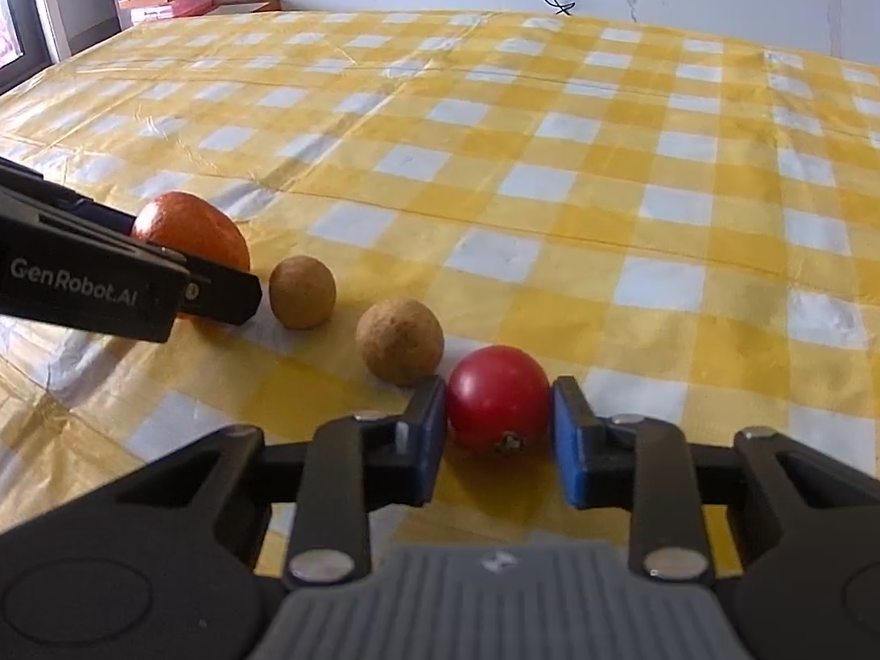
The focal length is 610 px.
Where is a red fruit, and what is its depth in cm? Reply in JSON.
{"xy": [498, 390], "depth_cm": 13.8}
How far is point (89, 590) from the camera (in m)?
0.04
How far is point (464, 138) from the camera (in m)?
0.30
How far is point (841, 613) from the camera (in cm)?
4.3
